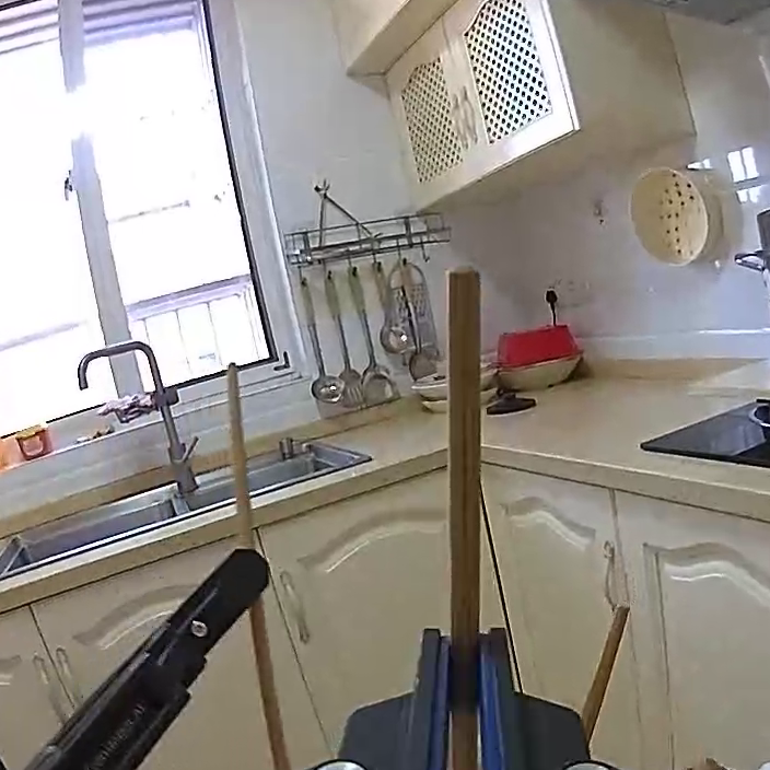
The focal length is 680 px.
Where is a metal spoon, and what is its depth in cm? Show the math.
Position in the image: (352, 380)
Endpoints: (335, 279), (353, 408)
Size in the image = sqrt((353 - 335)^2 + (408 - 279)^2) = 130 px
True size ≈ 34.0 cm
Depth = focal length * true size / size in the image = 680 * 34.0 / 130 = 177.8 cm
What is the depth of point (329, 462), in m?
1.337
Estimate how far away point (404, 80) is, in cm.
155.6
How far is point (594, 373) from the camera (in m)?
1.785
